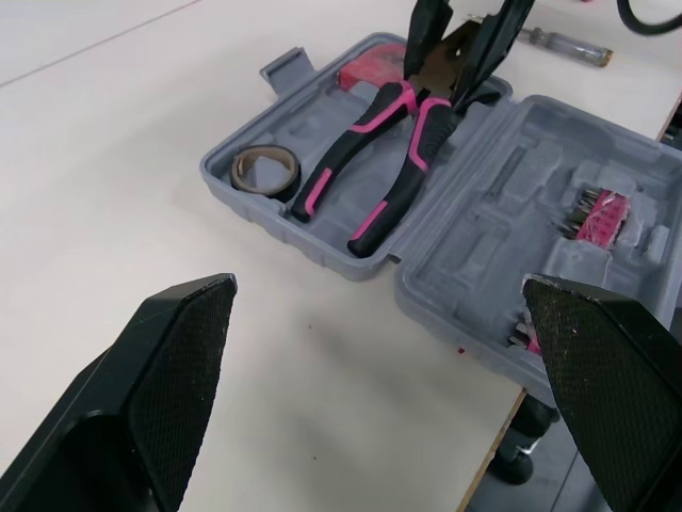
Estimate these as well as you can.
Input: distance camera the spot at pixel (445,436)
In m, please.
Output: 0.175 m from the camera.
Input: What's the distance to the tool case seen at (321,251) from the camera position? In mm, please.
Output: Around 207 mm.
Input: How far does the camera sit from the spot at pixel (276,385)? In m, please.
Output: The spot at pixel (276,385) sits about 0.184 m away.
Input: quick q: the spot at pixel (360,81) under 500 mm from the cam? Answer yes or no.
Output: yes
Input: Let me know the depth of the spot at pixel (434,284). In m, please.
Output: About 0.205 m.
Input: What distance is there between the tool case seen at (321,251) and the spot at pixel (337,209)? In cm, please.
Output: It comes to 3.7 cm.
